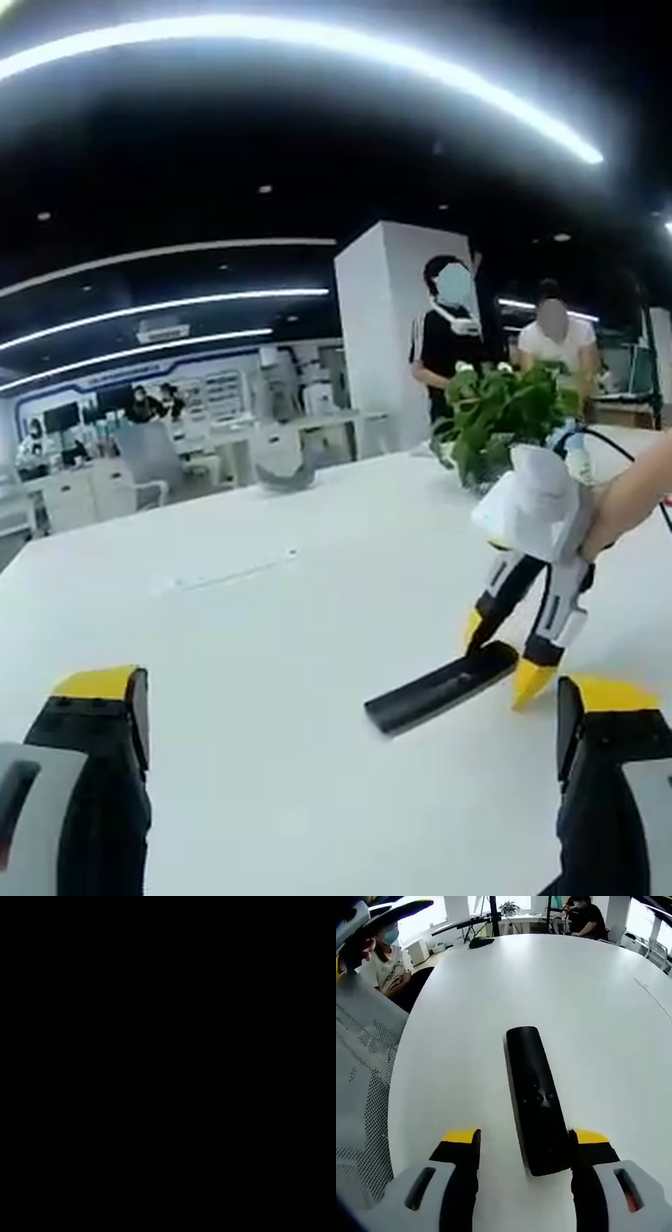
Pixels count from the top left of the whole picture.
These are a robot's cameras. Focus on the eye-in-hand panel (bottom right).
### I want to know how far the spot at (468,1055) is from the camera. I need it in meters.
The camera is 0.169 m from the spot at (468,1055).

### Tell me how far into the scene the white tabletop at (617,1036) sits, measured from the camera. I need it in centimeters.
About 15.3 cm from the camera.

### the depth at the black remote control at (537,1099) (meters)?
Approximately 0.121 m.

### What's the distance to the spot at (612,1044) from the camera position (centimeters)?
Somewhere near 14.8 cm.

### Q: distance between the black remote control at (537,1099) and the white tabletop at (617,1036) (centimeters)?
Straight line: 14.5 cm.

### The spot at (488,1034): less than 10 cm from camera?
No.

